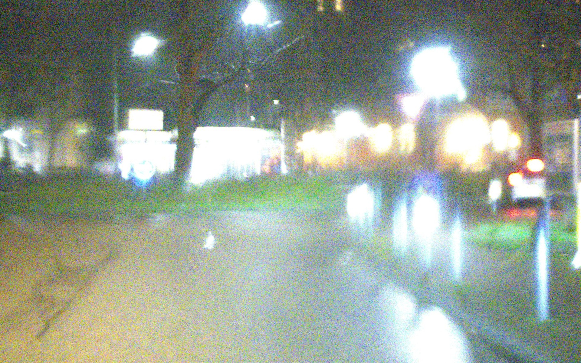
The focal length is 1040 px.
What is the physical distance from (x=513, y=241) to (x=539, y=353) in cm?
876

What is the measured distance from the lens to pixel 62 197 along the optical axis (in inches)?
1266

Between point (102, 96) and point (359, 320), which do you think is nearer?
point (359, 320)

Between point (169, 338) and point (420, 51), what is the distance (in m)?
15.4

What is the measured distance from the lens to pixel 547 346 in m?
8.15

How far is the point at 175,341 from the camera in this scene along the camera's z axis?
8398 millimetres

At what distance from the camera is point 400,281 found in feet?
43.5

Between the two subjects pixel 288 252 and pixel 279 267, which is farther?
pixel 288 252

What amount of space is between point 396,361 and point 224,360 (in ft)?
4.28

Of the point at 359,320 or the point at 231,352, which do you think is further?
the point at 359,320

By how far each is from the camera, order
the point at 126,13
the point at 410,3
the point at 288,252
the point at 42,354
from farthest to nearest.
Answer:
1. the point at 126,13
2. the point at 410,3
3. the point at 288,252
4. the point at 42,354

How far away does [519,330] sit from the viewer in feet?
29.1

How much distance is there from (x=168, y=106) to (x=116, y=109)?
1.57 m

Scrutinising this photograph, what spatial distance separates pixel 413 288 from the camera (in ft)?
39.8

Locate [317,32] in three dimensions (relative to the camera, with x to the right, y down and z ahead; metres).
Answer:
(0.94, -4.64, 33.30)

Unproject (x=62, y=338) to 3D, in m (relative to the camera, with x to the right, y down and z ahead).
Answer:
(-1.87, 1.32, 8.58)

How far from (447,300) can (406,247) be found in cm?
536

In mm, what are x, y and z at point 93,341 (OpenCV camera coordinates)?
(-1598, 1330, 8501)

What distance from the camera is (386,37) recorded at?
906 inches

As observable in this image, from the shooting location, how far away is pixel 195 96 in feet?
105

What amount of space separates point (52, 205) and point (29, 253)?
15.2 meters

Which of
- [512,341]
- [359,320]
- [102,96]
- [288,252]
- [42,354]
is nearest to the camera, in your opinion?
[42,354]

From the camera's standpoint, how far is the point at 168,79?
31796 millimetres
